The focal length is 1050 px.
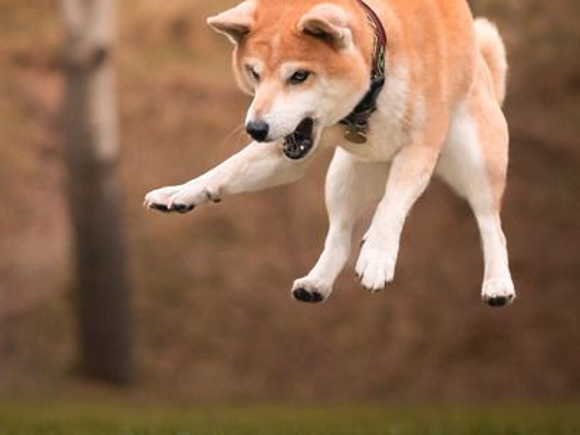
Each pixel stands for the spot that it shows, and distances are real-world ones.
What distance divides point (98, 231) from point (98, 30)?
1.92 metres

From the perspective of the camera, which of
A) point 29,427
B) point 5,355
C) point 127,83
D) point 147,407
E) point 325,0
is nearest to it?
point 325,0

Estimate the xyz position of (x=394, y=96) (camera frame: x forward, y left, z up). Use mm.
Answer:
(3190, -316, 366)

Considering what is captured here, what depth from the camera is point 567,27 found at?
14079 millimetres

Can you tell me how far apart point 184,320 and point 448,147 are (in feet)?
29.9

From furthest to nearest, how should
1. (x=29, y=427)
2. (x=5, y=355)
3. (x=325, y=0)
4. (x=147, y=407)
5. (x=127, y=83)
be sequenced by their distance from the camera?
(x=127, y=83), (x=5, y=355), (x=147, y=407), (x=29, y=427), (x=325, y=0)

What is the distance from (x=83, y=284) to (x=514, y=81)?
262 inches

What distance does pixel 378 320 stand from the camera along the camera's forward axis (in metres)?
12.3

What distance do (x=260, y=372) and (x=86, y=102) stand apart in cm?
414

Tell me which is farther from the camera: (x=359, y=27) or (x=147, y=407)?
(x=147, y=407)

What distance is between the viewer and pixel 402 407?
10553mm

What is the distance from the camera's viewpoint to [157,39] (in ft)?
47.0

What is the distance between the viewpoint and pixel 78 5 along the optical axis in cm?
905

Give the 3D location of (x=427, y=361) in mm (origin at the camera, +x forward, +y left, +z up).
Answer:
(12167, -1600, -1675)

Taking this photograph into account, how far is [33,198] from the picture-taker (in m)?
13.1

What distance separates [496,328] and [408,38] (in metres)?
9.67

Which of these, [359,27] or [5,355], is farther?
[5,355]

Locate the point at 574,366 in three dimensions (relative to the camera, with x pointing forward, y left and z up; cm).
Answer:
(1213, -333, -175)

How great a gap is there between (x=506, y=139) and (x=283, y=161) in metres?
0.75

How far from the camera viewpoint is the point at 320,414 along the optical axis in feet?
28.8

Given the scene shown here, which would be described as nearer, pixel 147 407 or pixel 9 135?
pixel 147 407

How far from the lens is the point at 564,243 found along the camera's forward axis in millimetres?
12813

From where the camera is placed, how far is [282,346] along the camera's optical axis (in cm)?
1214
